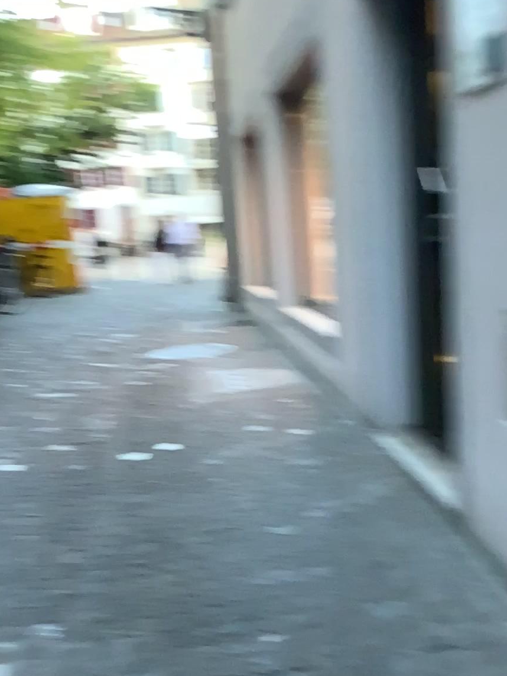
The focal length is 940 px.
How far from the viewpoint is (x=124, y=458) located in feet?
15.1

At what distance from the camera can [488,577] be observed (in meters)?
2.84

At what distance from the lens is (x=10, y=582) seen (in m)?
3.14

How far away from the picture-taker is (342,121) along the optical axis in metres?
4.44

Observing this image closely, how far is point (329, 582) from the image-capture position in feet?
9.66

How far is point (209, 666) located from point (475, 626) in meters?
0.74

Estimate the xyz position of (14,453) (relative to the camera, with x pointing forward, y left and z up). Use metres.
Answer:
(4.76, 1.22, -0.59)

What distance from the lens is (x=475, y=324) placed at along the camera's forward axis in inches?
94.6

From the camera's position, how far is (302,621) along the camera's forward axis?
268 centimetres

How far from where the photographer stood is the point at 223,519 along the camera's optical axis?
143 inches

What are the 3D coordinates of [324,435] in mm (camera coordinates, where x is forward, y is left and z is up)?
(4778, -365, -501)

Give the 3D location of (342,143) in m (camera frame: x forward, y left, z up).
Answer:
(4.48, -0.42, 0.91)

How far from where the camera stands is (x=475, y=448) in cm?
247
